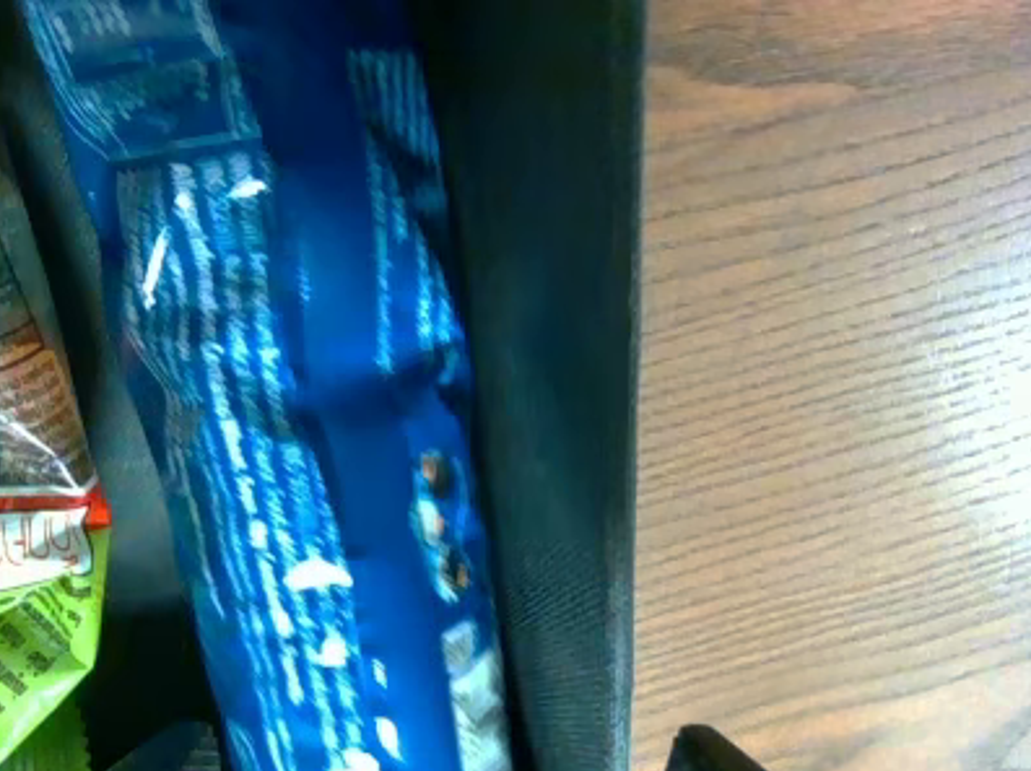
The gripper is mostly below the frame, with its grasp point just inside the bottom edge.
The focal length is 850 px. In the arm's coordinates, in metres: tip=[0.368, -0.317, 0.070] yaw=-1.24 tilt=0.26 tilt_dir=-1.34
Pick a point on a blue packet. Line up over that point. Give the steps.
Blue packet: pixel (253, 146)
Going straight down, the gripper lands at: (368, 589)
Gap right in the image ≈ -0.011 m
Gap up in the image ≈ 0.061 m
Image right, in the arm's axes = (cos(yaw), sin(yaw)) = (cos(-1.24), sin(-1.24)) = (0.325, -0.946)
Image up, in the arm's axes = (-sin(yaw), cos(yaw)) = (0.946, 0.325)
Move = gap right × image right + gap up × image up = -0.011 × (0.325, -0.946) + 0.061 × (0.946, 0.325) = (0.054, 0.030) m
Goal = tip + move = (0.368, -0.317) + (0.054, 0.030) = (0.422, -0.287) m
Distance to move = √(0.054² + 0.030²) = 0.062 m
Lined up to begin with (within 0.02 m)? 0.062 ≥ 0.02, so no
